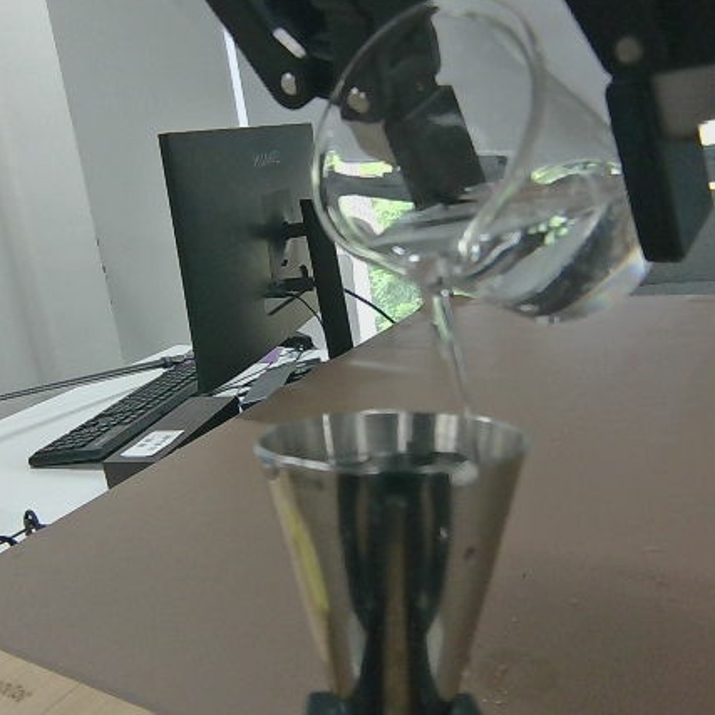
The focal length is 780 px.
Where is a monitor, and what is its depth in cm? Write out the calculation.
Position in the image: (253, 245)
Opposite edges: (237, 129), (272, 347)
Size in pixels = √((272 - 237)² + (347 - 129)²) = 221 px
True size ≈ 31.2 cm
Distance from the camera = focal length · true size / size in pixels = 780 · 31.2 / 221 = 110.1 cm
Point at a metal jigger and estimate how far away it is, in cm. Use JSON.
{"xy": [390, 498], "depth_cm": 11.2}
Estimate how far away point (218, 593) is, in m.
0.571
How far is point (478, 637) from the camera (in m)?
0.478
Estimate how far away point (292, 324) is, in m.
1.213
